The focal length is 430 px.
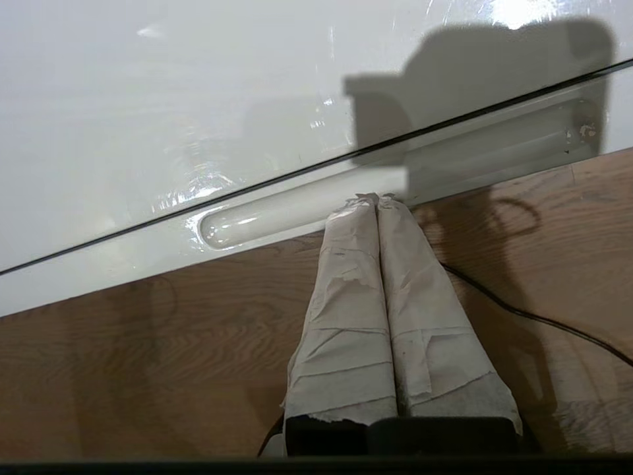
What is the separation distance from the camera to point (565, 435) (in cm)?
71.0

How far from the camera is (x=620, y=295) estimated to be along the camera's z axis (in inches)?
23.95

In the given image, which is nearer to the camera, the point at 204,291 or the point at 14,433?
the point at 204,291

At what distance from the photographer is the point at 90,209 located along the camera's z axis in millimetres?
261

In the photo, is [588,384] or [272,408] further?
[272,408]

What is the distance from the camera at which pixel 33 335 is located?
1174mm

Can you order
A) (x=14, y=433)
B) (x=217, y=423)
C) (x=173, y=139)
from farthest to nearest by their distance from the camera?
(x=14, y=433), (x=217, y=423), (x=173, y=139)

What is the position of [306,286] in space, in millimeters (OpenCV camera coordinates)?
(-18, 93, 804)

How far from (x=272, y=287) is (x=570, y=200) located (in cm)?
53.5

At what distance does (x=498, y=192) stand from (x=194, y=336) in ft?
2.30

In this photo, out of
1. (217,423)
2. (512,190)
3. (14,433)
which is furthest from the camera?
(14,433)

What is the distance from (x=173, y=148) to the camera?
0.23 m

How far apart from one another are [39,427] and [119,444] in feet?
1.04

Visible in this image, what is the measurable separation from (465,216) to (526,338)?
0.23 meters

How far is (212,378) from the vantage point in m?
0.99

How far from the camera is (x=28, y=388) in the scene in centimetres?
127.3

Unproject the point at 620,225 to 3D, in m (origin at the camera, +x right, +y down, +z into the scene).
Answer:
(0.433, -0.016, 0.576)

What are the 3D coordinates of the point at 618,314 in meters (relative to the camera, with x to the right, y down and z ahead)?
(0.462, 0.118, 0.618)

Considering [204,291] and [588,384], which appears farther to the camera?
[204,291]

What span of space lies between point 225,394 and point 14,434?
890mm

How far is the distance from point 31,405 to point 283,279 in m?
1.02

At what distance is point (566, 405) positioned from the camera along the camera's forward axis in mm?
692

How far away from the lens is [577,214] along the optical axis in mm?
592
